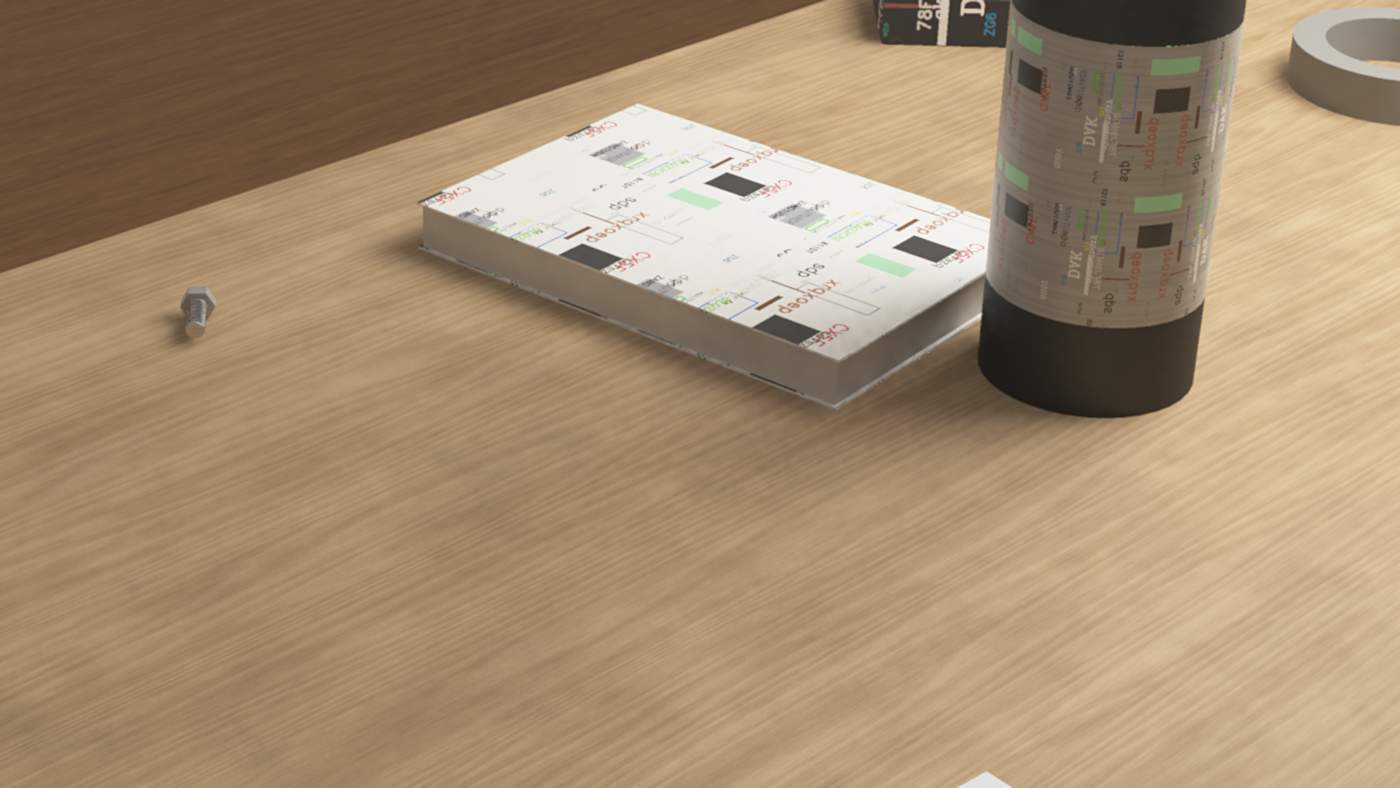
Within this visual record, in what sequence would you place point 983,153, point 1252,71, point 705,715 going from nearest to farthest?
point 705,715 → point 983,153 → point 1252,71

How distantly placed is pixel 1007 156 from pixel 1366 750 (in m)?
0.283

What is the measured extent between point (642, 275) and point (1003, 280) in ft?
0.497

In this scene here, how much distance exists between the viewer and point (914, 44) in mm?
1374

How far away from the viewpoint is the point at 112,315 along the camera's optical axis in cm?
106.8

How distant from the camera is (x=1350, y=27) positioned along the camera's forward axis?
136.4 cm

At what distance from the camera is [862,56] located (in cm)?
135.8

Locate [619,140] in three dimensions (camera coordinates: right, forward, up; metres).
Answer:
(-0.037, 1.191, 0.117)

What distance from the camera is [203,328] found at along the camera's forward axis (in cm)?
104.5

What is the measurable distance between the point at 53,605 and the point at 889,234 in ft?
1.330

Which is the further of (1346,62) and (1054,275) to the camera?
(1346,62)

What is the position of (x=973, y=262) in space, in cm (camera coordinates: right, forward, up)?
(11.5, 108.8, 5.5)

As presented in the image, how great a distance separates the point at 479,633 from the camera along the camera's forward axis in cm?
87.0

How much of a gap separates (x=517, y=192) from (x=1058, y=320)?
0.264 metres

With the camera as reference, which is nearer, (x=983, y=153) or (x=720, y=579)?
(x=720, y=579)

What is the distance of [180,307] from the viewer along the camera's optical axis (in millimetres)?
1062

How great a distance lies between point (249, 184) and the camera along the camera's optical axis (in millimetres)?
2977
